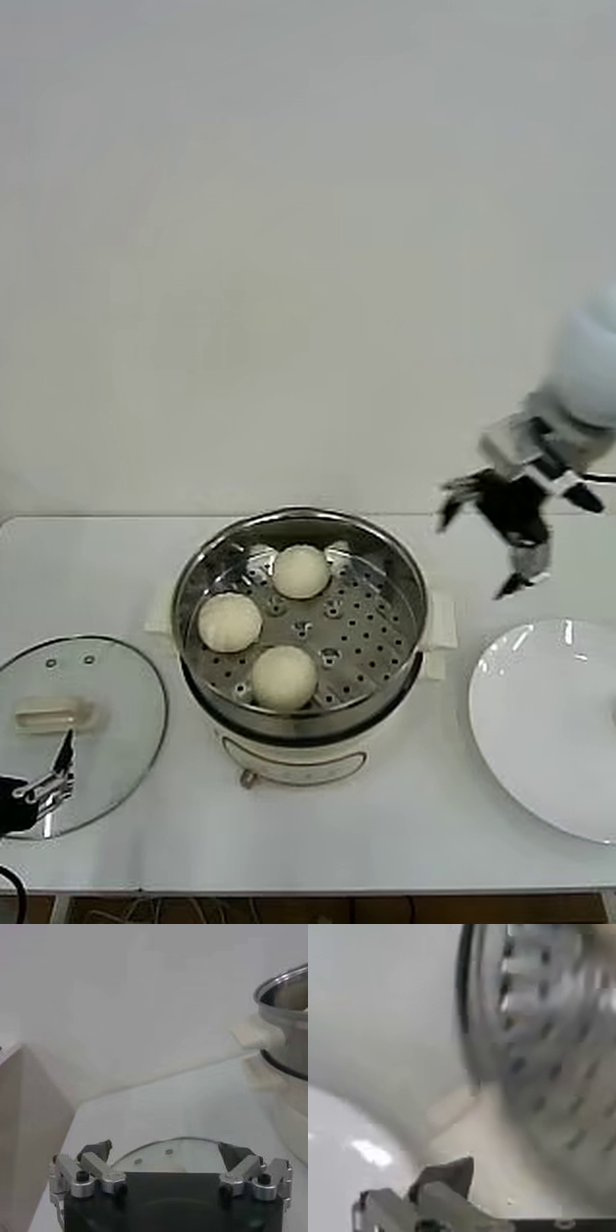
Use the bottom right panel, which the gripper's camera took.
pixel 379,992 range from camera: 49 centimeters
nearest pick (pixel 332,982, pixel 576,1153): pixel 576,1153
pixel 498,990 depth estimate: 35 centimeters
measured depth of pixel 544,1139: 36 centimeters
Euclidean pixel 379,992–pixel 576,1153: 23 centimeters
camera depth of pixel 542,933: 35 centimeters
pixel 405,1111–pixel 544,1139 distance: 17 centimeters
